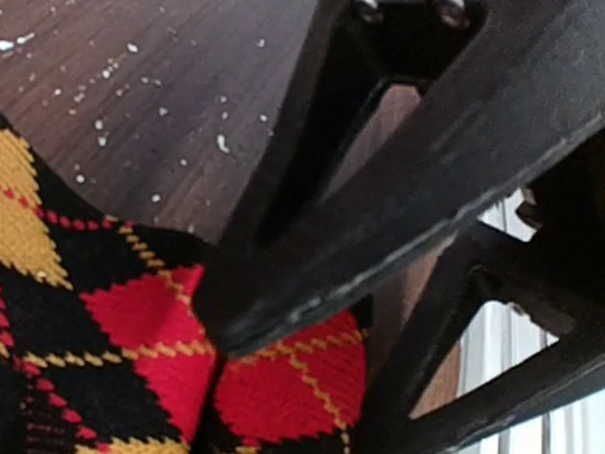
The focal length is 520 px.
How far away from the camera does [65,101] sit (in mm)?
135

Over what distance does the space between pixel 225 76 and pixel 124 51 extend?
0.038 meters

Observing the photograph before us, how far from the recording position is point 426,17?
0.081 meters

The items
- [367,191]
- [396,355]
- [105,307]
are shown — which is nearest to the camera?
[367,191]

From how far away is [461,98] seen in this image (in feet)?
0.210

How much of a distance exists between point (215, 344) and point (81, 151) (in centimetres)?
8.1

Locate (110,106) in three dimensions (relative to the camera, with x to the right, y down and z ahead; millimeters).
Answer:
(-56, -36, 144)

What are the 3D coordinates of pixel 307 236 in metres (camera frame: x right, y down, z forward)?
(0.001, 0.001, 0.074)

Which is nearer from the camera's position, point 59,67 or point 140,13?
point 59,67

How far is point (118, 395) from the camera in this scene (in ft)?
0.267

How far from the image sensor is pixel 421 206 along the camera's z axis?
0.218 ft

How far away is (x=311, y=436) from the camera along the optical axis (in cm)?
8.8

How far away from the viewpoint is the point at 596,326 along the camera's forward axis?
0.100 metres

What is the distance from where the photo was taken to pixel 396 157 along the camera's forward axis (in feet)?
0.225

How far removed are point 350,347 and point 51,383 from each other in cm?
5.7

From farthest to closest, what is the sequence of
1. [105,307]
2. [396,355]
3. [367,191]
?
[396,355]
[105,307]
[367,191]

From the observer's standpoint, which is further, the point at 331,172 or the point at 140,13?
the point at 140,13

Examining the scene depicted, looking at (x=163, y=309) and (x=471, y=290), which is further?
(x=471, y=290)

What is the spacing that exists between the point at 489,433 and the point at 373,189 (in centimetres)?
6.5

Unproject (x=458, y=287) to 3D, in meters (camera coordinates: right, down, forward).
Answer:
(0.040, 0.015, 0.129)

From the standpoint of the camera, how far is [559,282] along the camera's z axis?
0.113 metres

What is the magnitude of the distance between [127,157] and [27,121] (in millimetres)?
30
